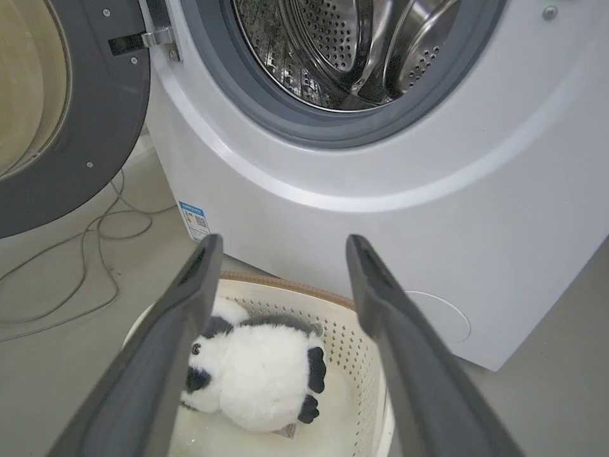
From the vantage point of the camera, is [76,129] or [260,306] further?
[260,306]

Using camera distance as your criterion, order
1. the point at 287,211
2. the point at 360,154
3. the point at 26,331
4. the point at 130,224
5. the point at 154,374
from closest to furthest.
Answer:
the point at 154,374 < the point at 360,154 < the point at 287,211 < the point at 26,331 < the point at 130,224

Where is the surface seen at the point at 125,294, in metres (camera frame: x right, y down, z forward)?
(-0.370, 0.136, 0.618)

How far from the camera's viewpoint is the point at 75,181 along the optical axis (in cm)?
39.9

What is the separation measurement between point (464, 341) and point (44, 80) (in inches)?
24.48

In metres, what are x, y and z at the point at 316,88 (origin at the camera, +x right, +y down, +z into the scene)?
(0.028, -0.327, 0.727)

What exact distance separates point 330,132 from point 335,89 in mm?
414

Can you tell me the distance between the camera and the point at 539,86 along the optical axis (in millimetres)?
250

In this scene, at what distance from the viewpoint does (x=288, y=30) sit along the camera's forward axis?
66.7 centimetres

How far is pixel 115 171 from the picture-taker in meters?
0.426

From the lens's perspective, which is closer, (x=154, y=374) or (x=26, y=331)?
(x=154, y=374)

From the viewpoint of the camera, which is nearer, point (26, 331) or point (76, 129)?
point (76, 129)

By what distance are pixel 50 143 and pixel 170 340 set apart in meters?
0.423

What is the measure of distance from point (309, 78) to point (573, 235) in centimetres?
60.7

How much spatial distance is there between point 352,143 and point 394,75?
38.1 centimetres

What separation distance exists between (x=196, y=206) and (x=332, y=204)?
29.6 centimetres

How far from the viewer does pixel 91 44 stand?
33.2 centimetres

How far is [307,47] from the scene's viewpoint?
695 millimetres

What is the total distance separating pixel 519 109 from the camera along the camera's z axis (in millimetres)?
266

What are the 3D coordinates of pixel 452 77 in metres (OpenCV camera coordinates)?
(0.128, -0.130, 0.275)

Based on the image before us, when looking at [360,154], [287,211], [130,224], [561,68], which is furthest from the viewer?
[130,224]

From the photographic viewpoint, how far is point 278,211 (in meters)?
0.468

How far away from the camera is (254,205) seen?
1.605ft
